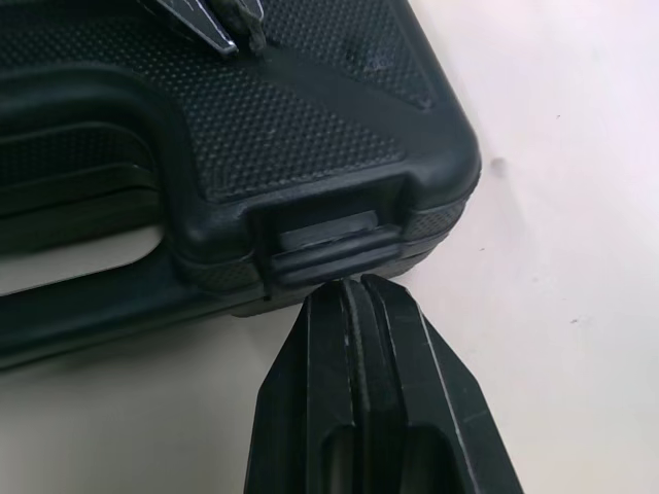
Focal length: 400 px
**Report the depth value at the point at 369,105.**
roughly 9.0cm

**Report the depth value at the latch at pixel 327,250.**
roughly 9.2cm

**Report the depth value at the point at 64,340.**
roughly 9.2cm

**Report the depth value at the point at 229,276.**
roughly 8.7cm

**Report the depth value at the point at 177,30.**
roughly 9.1cm

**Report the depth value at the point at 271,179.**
roughly 8.1cm

